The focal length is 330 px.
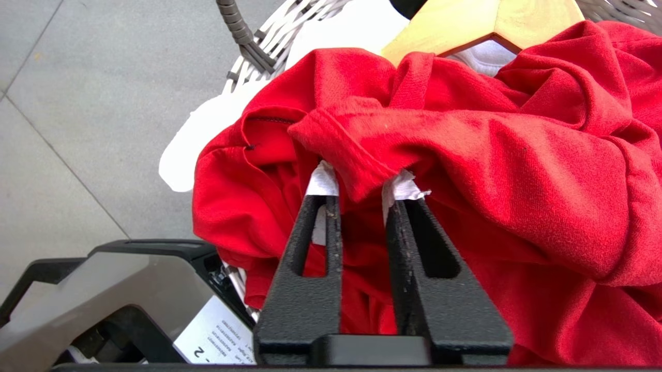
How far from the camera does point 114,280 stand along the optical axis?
378 mm

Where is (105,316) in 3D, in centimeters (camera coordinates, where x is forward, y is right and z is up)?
(38.3, -25.8, -15.0)

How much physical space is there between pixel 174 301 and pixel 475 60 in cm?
36.7

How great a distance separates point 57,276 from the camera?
1.362 feet

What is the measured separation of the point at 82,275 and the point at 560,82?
0.49m

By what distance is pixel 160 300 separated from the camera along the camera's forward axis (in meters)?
0.36

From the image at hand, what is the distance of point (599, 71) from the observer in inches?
6.10

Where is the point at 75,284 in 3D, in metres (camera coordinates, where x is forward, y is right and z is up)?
(0.398, -0.304, -0.119)

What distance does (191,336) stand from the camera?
0.36 m

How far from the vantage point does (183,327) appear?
36.0cm

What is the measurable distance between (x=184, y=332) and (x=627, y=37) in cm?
43.5

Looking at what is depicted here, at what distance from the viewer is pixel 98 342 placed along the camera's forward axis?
40.5 centimetres

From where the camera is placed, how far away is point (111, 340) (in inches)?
15.87

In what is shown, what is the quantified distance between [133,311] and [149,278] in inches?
1.72

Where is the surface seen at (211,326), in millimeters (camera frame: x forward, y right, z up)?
(355, -126, -150)

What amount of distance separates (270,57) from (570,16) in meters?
0.20

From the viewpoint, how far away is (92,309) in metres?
0.39
